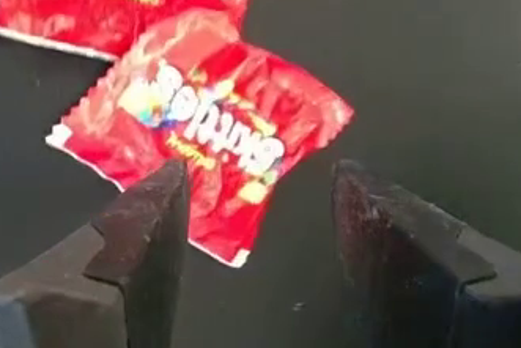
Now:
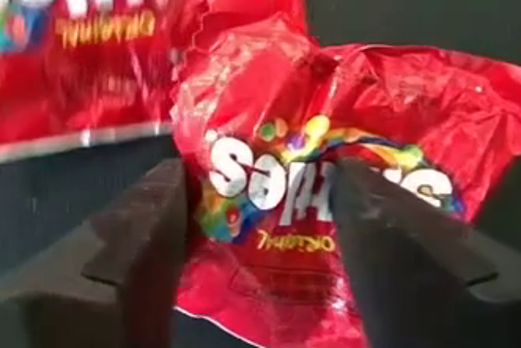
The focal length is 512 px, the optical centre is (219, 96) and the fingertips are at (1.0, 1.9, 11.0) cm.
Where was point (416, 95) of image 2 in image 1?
[283, 93]
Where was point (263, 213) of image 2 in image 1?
[176, 122]
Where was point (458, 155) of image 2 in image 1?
[292, 136]
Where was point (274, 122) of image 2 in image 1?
[201, 71]
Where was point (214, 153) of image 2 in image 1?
[160, 72]
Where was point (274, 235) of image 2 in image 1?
[179, 140]
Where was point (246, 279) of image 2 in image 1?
[152, 158]
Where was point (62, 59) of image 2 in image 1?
out of view
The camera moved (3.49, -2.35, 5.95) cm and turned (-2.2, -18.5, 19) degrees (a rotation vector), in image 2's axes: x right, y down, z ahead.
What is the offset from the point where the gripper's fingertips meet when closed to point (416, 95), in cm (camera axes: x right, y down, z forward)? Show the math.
Same point in image 1: (283, 93)
Lens distortion: small
Without the rotation = (283, 93) rotated by (2.2, 18.5, -19) degrees = (453, 20)
Disparity in y = 20 - 95 = -75 px
Pixels from centre = 20 - 96 = -76 px
Depth = (focal length · move down - pixels from centre · move ahead) / disparity = (512 · (-2.35) - (-76) · 5.95) / (-75) = (-1203.2 - (-452.2)) / (-75) = -751 / (-75) = 10.0 cm
Right of the camera = (x - centre x) · depth / focal length = (416 - 219) · 10.0 / 512 = 3.8 cm
Down from the camera = (y - centre y) · depth / focal length = (95 - 96) · 10.0 / 512 = 0.0 cm
From the fingertips = (right, down, depth) - fingertips = (3.8, 0.0, 10.0) - (1.0, 1.9, 11.0) = (2.8, -1.9, -1.0) cm
Is that point where the fingertips would close? no
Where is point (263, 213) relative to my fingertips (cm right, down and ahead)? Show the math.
Same point in image 1: (176, 122)
Lens distortion: small
Without the rotation = (176, 122) rotated by (2.2, 18.5, -19) degrees = (349, 88)
Disparity in y = 88 - 213 = -125 px
Pixels from centre = 88 - 96 = -8 px
Depth = (focal length · move down - pixels from centre · move ahead) / disparity = (512 · (-2.35) - (-8) · 5.95) / (-125) = (-1203.2 - (-47.6)) / (-125) = -1155.6 / (-125) = 9.2 cm
Right of the camera = (x - centre x) · depth / focal length = (263 - 219) · 9.2 / 512 = 0.8 cm
Down from the camera = (y - centre y) · depth / focal length = (213 - 96) · 9.2 / 512 = 2.1 cm
From the fingertips = (right, down, depth) - fingertips = (0.8, 2.1, 9.2) - (1.0, 1.9, 11.0) = (-0.2, 0.2, -1.8) cm
Is that point where the fingertips would close? yes
